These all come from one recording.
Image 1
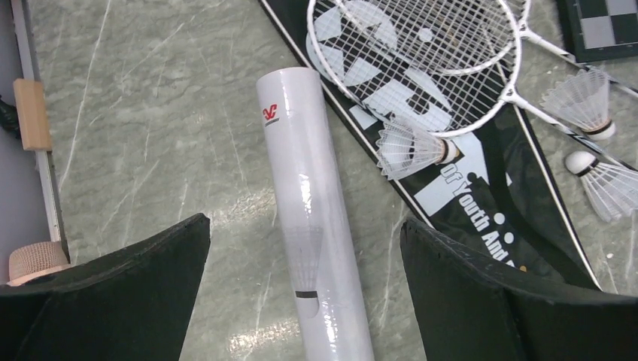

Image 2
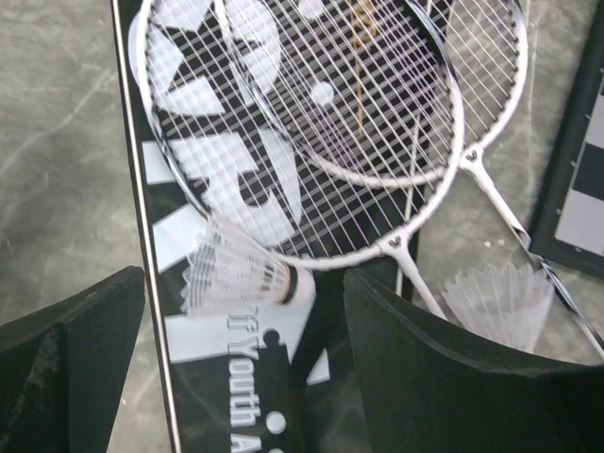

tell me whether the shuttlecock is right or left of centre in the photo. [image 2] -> right
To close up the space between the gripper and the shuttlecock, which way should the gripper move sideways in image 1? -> right
